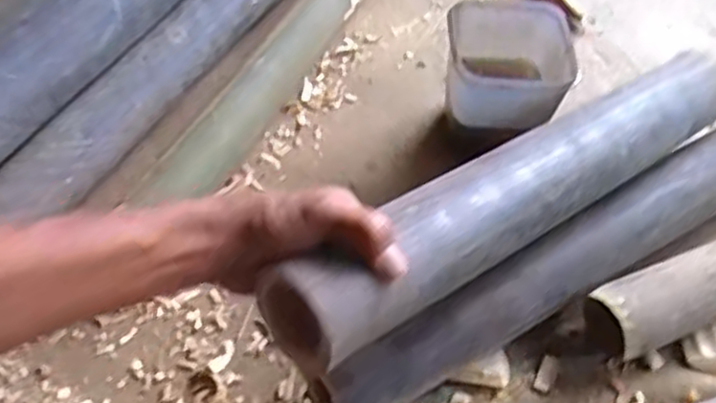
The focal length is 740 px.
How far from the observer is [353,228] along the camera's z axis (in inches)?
17.23

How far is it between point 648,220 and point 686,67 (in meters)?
0.15

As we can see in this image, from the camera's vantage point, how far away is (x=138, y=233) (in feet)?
1.38

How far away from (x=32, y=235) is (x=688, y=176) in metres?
0.53

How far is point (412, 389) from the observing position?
56.3cm

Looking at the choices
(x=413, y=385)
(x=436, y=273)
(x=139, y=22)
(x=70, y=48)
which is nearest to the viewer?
(x=436, y=273)

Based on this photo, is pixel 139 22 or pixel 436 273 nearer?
pixel 436 273

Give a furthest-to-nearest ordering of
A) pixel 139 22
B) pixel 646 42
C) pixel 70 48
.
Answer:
pixel 646 42, pixel 139 22, pixel 70 48

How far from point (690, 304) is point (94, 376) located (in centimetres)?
48.9

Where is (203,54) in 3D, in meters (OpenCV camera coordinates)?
(-0.153, -0.146, 0.735)

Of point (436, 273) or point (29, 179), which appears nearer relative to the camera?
point (436, 273)

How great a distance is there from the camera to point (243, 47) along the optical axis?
2.665 feet

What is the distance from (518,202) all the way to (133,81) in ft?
1.26

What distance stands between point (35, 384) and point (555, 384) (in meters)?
0.43

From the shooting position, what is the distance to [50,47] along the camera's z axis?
626 mm

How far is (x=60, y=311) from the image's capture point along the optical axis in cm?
39.4

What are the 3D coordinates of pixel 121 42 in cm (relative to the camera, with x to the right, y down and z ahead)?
(-22.2, -14.9, 69.3)

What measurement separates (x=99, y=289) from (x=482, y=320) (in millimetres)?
296

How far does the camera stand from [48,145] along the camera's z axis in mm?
649

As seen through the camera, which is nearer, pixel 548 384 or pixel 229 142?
pixel 548 384

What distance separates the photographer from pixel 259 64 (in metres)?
0.72

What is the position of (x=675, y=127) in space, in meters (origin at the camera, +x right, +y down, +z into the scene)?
(0.266, -0.062, 0.619)

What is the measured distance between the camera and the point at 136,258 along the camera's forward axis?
411 millimetres
